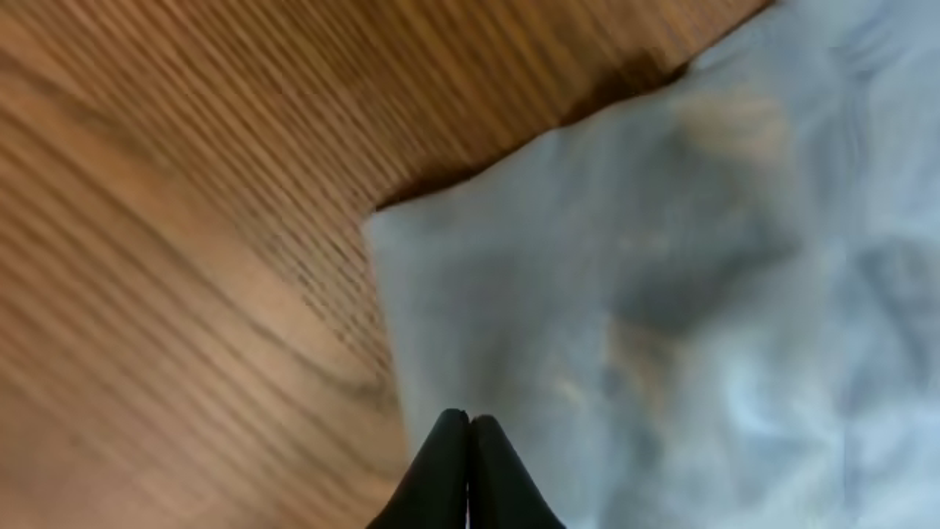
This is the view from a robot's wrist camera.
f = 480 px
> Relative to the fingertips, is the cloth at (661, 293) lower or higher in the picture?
Higher
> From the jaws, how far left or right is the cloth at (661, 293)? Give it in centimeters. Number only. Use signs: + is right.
+4.6
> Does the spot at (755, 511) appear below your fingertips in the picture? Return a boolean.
True
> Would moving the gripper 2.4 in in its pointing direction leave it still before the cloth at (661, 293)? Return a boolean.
False
